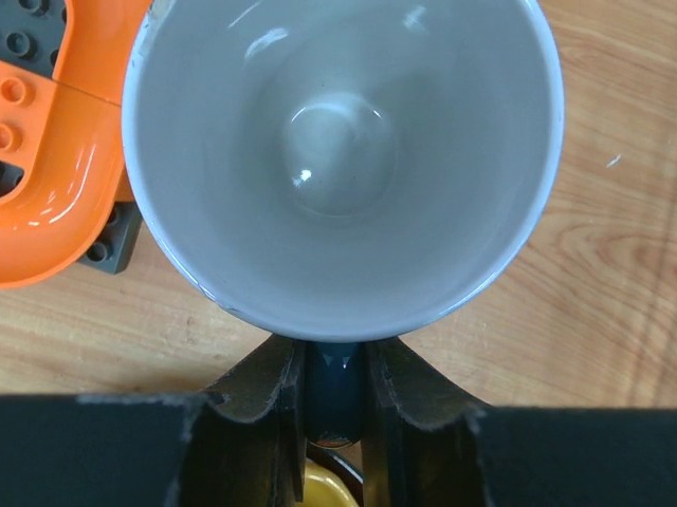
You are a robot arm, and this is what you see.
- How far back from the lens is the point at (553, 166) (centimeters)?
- 8.4cm
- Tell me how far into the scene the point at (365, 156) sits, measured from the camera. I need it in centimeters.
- 13.8cm
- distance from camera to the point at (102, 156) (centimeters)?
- 16.1cm
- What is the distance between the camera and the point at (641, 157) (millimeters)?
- 188mm
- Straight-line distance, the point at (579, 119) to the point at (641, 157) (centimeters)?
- 3.2cm
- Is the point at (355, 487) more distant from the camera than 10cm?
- yes
